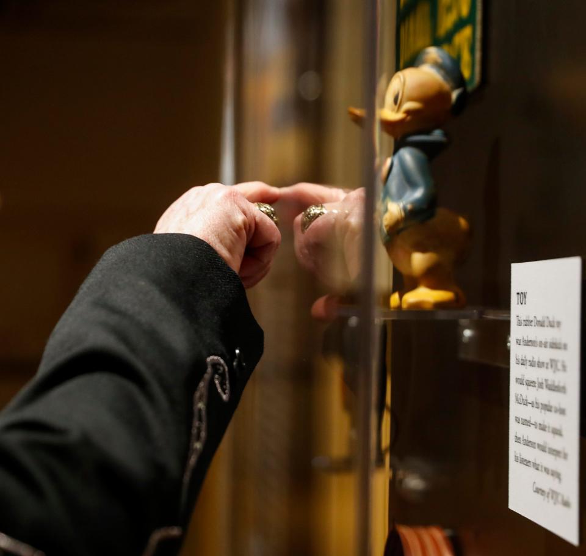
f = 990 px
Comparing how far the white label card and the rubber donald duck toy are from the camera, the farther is the rubber donald duck toy.
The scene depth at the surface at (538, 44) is 33 inches.
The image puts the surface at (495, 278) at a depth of 34 inches.
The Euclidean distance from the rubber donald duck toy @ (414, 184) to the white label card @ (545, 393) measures 9 inches.
